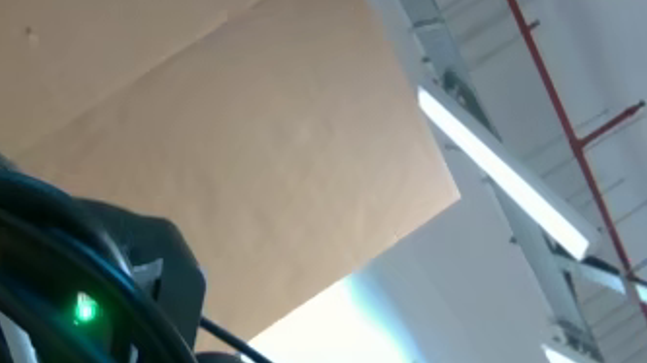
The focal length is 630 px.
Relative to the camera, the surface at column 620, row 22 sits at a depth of 3.48 m.
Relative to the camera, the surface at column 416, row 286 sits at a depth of 4.05 m.
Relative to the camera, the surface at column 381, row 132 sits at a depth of 0.94 m.
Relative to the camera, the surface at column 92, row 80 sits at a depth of 0.79 m.
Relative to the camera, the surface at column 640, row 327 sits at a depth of 4.22 m.
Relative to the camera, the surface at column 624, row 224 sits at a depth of 4.09 m.
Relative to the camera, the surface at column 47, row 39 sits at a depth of 0.77 m.
